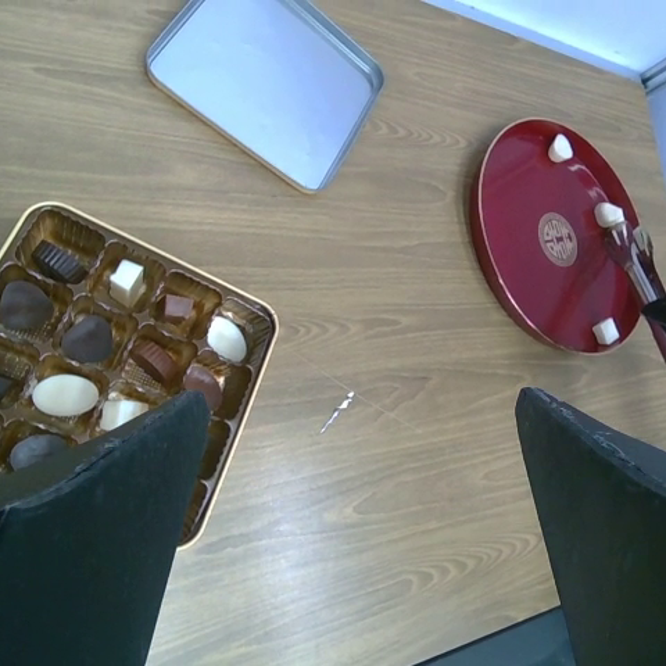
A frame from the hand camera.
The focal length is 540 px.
**Question:** What distance is the chocolate located at [25, 308] from the robot's fingertips in metres? Number only.
**Answer:** 0.298

